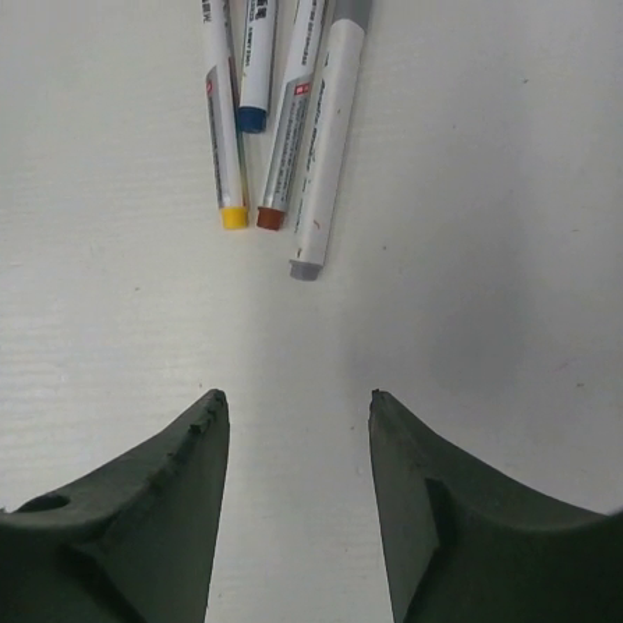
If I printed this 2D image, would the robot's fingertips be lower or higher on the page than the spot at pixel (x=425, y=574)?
Higher.
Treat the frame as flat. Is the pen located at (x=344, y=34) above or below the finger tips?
Above.
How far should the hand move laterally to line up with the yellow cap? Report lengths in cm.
2.5 left
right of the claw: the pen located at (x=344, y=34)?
Yes.
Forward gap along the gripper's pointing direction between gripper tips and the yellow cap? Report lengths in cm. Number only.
8.4
